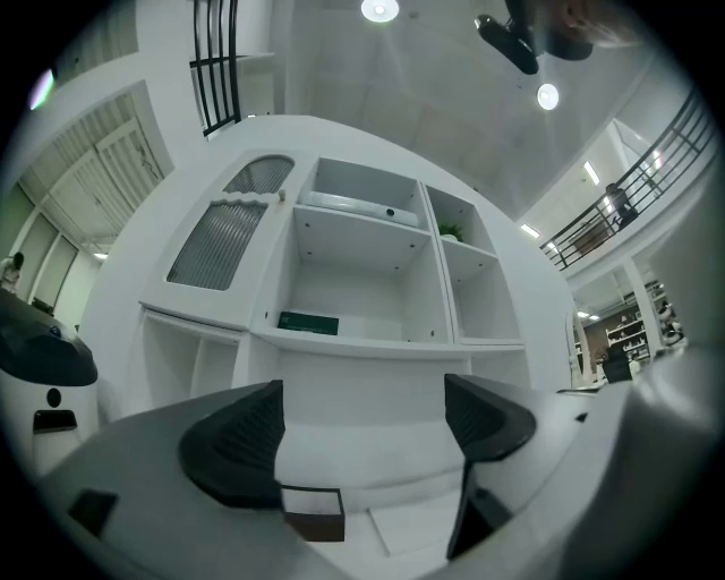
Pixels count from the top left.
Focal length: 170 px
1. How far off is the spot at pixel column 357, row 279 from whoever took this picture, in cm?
61.5
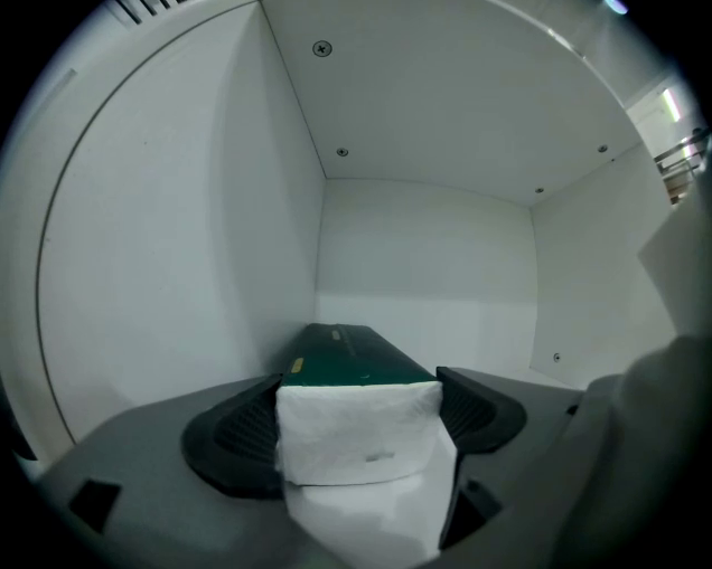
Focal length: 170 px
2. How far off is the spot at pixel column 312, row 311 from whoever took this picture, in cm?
22.1
